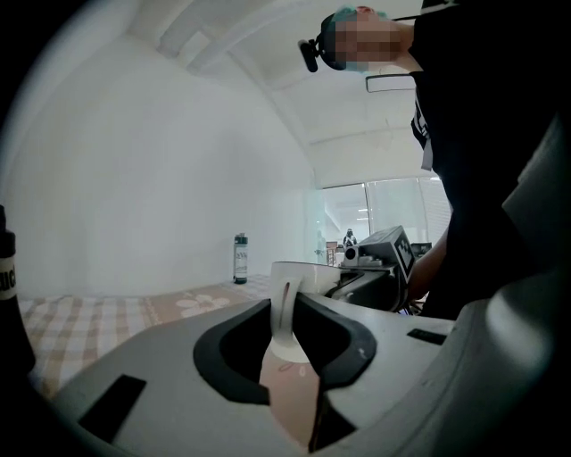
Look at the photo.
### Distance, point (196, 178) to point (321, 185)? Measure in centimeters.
Best guess: 219.7 centimeters.

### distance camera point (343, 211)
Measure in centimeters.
Roughly 253.1 centimeters.

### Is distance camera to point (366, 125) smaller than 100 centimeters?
no

